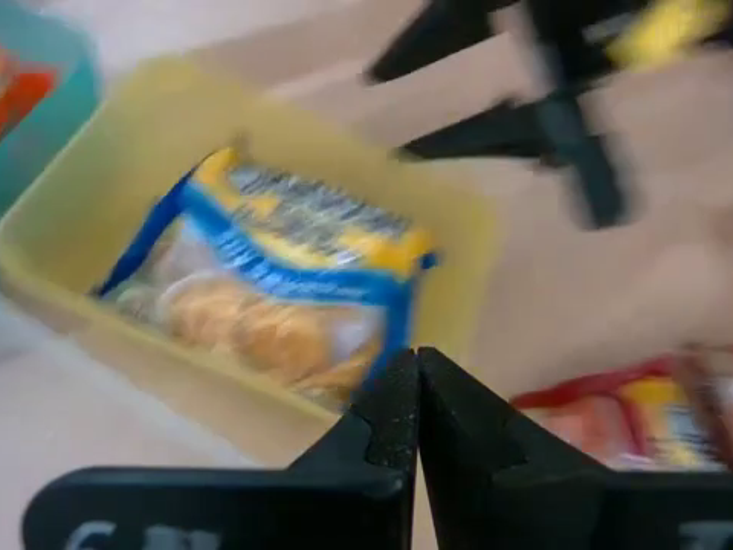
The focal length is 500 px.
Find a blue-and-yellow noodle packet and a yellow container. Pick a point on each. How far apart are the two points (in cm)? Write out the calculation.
Blue-and-yellow noodle packet: at (268, 268), depth ≈ 23.6 cm
Yellow container: at (180, 109), depth ≈ 25.0 cm
Offset in the image plane ≈ 9.4 cm
Depth offset = 25.0 - 23.6 = 1.4 cm
Straight-line distance = √(offset in the image plane² + depth offset²) = √(9.4² + 1.4²) = 9.5 cm
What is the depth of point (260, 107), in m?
0.245
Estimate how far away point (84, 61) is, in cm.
22.9
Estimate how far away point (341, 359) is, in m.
0.231
